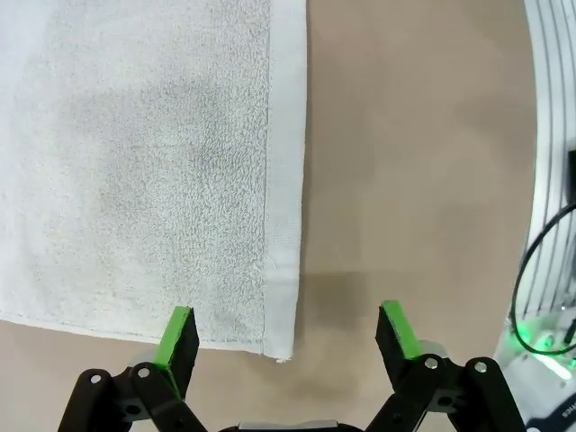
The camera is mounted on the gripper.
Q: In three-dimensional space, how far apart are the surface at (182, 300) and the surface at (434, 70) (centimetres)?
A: 18.1
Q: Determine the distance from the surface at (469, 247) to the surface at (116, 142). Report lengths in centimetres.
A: 20.0
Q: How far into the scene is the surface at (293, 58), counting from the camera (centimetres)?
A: 14.2
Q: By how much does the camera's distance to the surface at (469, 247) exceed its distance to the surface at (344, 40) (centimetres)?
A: 2.6
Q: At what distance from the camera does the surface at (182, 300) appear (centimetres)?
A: 16.8
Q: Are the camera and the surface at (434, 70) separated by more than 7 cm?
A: Yes.
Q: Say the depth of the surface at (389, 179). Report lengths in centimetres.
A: 15.7
